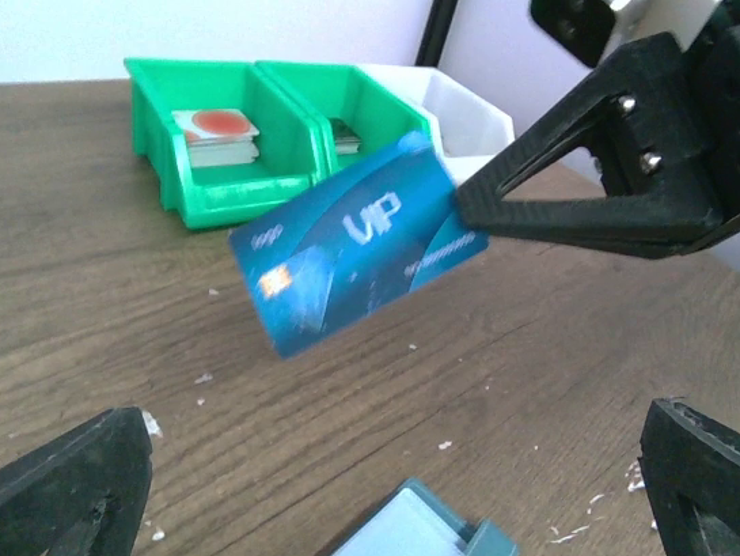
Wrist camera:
Euclidean distance, fingertips → the card seen at 374,233?
~10.1 cm
